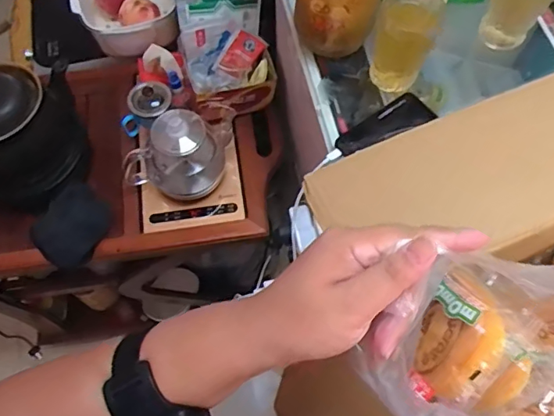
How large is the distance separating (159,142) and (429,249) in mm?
640

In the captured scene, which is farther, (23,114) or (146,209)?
(146,209)

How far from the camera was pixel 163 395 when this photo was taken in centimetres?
30.8

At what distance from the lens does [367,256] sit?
292mm

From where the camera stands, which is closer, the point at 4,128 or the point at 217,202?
the point at 4,128

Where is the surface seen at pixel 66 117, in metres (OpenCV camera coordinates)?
(-0.374, -0.160, 0.897)

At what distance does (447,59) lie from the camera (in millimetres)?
1094

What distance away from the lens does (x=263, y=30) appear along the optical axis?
1001 millimetres

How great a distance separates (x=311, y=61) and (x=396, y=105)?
0.541 feet

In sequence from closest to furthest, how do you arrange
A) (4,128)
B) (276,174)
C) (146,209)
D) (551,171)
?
(551,171) → (4,128) → (146,209) → (276,174)

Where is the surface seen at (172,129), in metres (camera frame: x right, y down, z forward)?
(-0.172, -0.129, 0.830)

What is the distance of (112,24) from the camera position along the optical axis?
1121 millimetres

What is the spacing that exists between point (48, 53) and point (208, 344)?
993 millimetres

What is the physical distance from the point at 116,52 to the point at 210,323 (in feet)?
2.859

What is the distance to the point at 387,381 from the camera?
11.91 inches

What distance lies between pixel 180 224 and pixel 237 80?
305mm

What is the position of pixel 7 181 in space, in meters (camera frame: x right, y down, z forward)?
(-0.482, -0.047, 0.900)

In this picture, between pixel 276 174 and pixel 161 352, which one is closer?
pixel 161 352

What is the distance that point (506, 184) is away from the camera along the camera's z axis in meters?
0.487

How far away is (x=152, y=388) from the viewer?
12.17 inches

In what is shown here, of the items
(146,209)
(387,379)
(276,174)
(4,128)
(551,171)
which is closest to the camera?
(387,379)

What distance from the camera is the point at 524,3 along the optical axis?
72.3 cm

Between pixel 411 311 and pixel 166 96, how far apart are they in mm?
756
